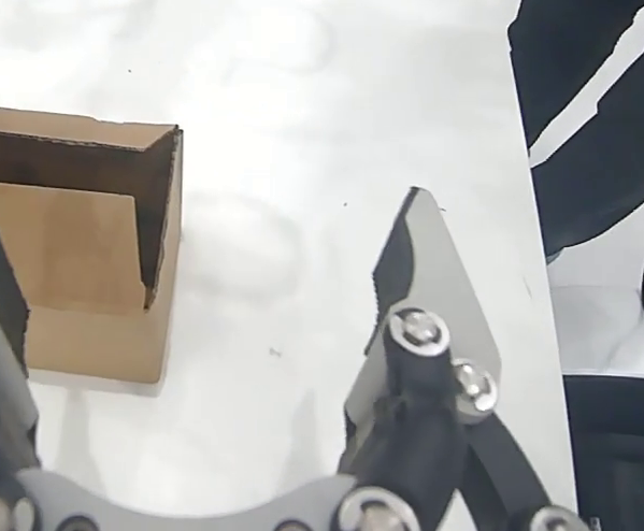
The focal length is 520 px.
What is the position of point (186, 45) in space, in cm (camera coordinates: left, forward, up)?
(8.9, 32.9, 15.1)

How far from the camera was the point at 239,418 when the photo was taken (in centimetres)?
22.9

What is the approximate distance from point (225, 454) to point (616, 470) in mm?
674

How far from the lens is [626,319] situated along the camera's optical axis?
2.405ft

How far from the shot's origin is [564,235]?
1.011 m

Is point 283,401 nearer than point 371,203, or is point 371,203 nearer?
point 283,401

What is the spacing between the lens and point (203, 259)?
0.260m

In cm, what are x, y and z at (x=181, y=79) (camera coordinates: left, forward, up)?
(8.8, 31.4, 12.0)

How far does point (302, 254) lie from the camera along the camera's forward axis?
27.5cm

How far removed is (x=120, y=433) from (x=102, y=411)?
0.49 inches

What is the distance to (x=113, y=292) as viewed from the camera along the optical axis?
0.519ft

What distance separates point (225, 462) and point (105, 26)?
0.290 m

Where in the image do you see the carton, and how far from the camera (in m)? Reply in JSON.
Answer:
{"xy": [89, 255], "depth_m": 0.149}

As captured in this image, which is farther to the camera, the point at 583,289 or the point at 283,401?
the point at 583,289

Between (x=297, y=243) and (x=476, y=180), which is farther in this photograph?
(x=476, y=180)

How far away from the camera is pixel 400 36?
1.234 feet

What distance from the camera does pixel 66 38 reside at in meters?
0.308

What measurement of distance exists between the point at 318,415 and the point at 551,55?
841mm
